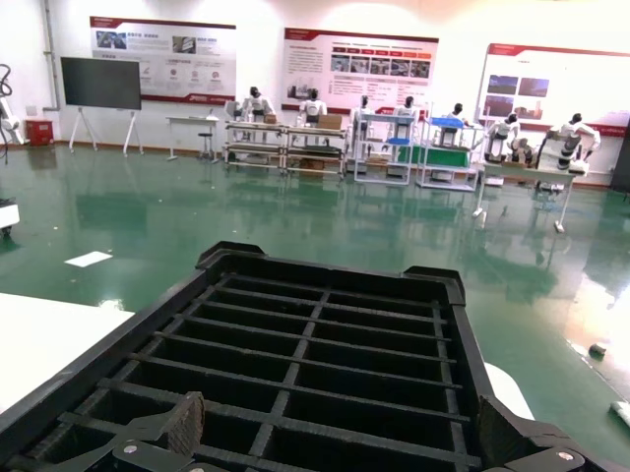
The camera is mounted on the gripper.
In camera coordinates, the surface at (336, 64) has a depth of 6.217 metres.
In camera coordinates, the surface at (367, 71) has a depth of 6.197 metres.
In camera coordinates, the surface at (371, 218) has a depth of 4.090 metres.
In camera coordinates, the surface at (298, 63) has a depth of 6.260 metres.
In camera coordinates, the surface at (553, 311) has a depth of 2.471 metres.
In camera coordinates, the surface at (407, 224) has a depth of 4.000 metres.
